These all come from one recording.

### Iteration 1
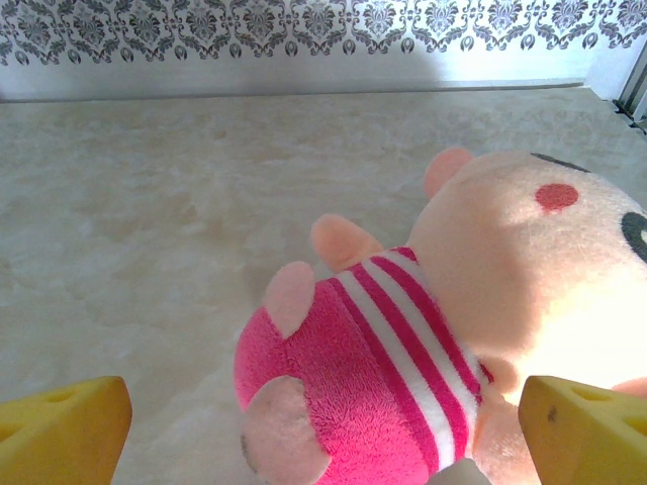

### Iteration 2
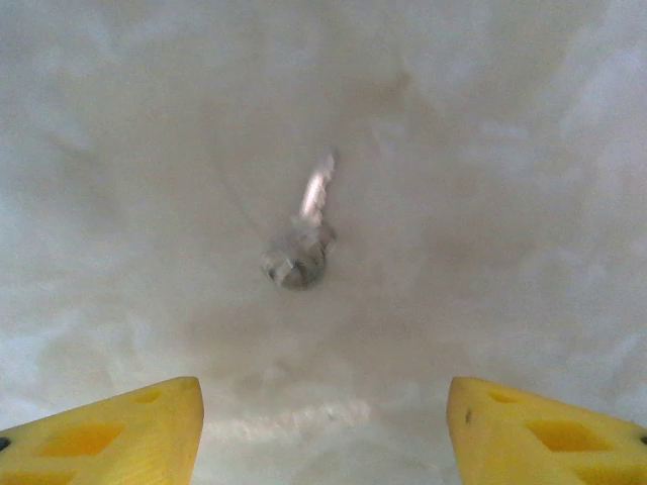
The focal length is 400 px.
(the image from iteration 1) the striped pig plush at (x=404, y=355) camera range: 127mm
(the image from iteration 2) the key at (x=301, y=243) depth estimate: 110mm
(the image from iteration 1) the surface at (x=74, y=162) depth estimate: 351mm
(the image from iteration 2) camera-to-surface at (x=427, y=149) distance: 108mm
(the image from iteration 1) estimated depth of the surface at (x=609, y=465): 68mm
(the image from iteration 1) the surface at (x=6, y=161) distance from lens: 358mm
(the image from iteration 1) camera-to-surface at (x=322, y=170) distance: 323mm
